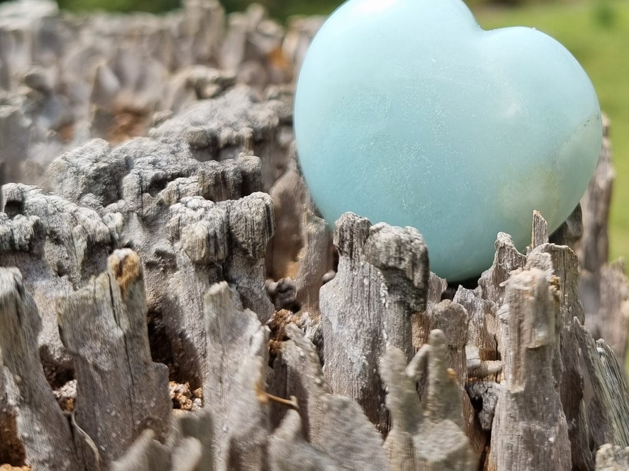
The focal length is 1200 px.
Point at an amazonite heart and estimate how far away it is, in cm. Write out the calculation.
Pixel: (442, 124)
Opposite edges: (303, 67), (588, 179)
Apparent size = √((588 - 303)² + (179 - 67)²) = 306 px
Real size ≈ 5.2 cm
Depth = focal length × real size / apparent size = 1200 × 5.2 / 306 = 20.4 cm
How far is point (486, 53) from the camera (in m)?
0.204
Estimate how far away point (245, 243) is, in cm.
19.0
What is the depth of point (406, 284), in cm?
18.9
